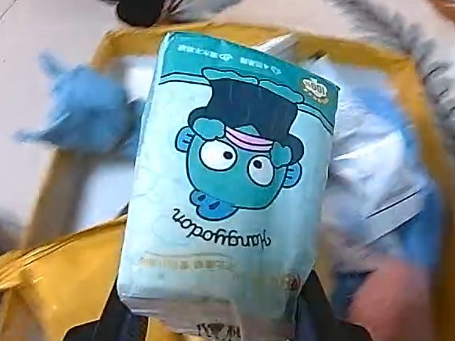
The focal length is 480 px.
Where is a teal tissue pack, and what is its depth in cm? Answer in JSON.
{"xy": [232, 187], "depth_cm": 10.7}
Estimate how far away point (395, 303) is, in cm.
17.6
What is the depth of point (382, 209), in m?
0.186
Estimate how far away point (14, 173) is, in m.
0.731
